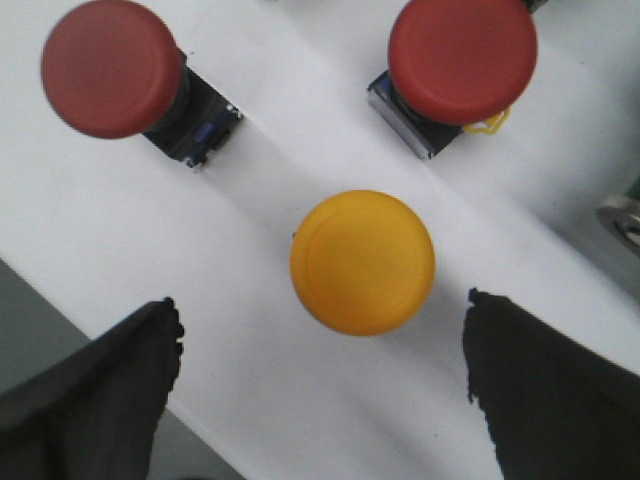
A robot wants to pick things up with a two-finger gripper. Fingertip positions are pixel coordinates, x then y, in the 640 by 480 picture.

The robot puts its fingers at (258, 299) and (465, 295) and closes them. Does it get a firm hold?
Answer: Yes

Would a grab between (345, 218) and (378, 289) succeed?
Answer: No

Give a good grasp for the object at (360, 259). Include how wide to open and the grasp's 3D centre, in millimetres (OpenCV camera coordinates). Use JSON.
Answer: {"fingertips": [[268, 282], [454, 229]], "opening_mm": 61, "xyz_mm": [12, 12, 156]}

